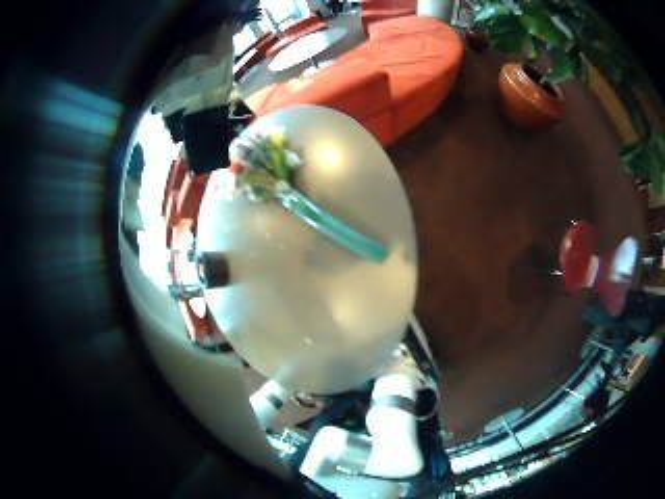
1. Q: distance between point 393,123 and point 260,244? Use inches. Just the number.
38.1
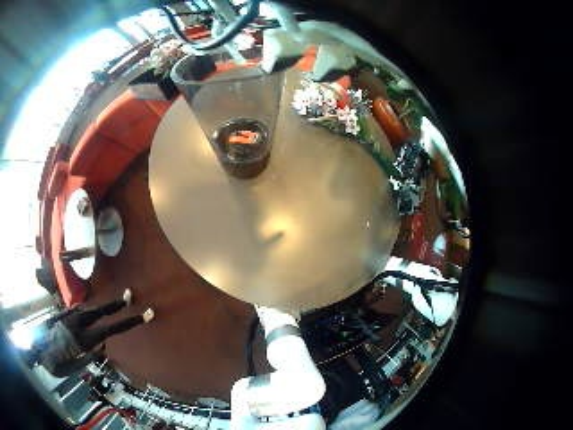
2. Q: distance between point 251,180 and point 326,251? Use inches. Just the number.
10.4
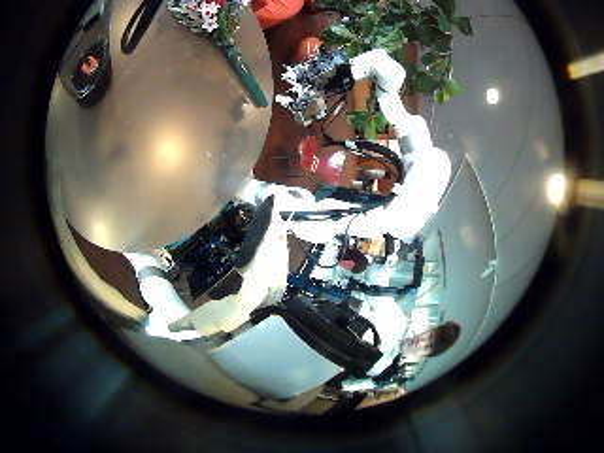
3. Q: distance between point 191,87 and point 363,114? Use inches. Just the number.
81.6
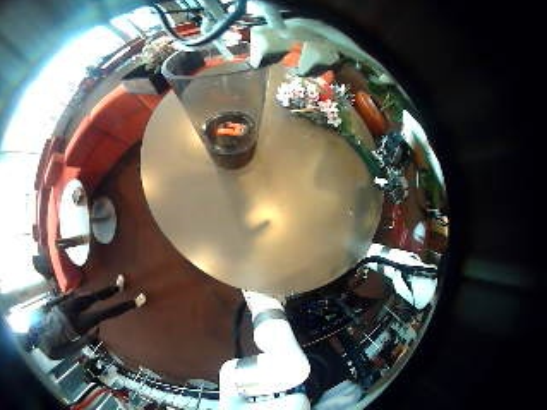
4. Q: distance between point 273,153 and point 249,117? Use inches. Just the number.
7.9
